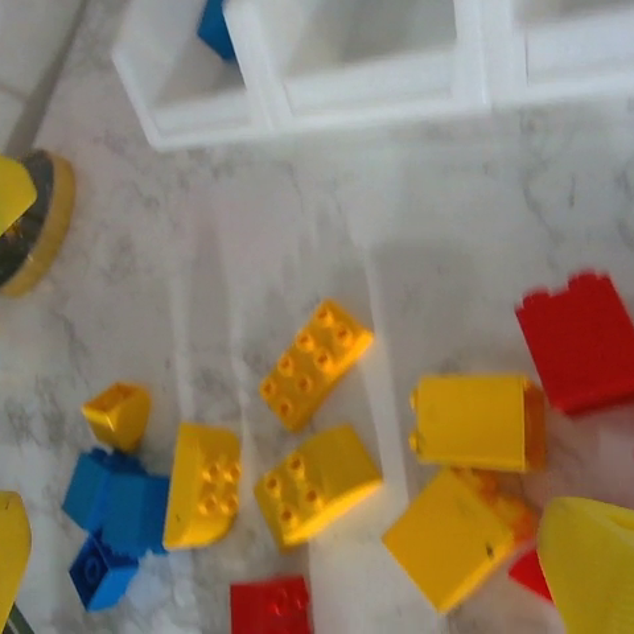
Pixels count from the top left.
I'm the arm. In my wrist camera, how far is the blue lego at [103, 573] above or below where I'm pointing?
18.7 centimeters down relative to the gripper axis.

How far past the fingertips, in the pointing direction, is the blue lego at [103, 573]?
Roughly 14.1 centimeters ahead of the tips.

Which way should I jog the tool to line it up with the blue lego at [103, 573], left or right?
Pretty sure it's left.

What is the forward (approach-axis) distance from the jaw tips to the eight-stud yellow brick at [332, 342]?
The eight-stud yellow brick at [332, 342] is 15.9 centimeters ahead.

How much do the fingers need to go left or right to get in line with the eight-stud yellow brick at [332, 342]?
From here, 2.3 centimeters to the right.

